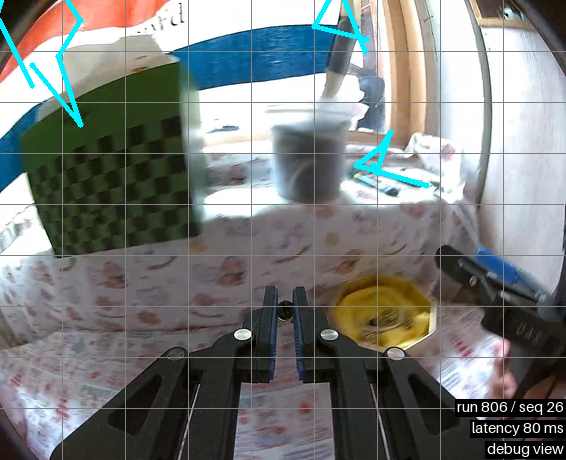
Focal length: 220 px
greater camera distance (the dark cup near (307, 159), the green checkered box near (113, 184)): dark cup
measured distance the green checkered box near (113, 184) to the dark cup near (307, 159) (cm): 17.1
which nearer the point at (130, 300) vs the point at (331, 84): point at (331, 84)
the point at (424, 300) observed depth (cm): 21.6
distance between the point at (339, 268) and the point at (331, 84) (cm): 20.2
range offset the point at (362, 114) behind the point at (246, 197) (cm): 16.4
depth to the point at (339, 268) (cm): 24.8
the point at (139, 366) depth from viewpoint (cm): 18.0
